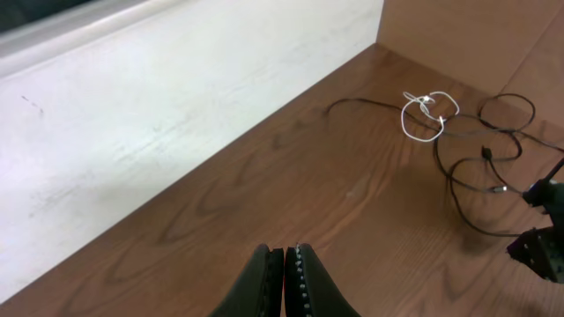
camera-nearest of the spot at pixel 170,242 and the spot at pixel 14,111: the spot at pixel 14,111
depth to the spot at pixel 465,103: 79cm
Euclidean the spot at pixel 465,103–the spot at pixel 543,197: 46cm
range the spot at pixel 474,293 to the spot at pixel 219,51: 65cm
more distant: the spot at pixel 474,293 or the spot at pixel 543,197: the spot at pixel 474,293
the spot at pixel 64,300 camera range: 52cm
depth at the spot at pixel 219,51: 55cm
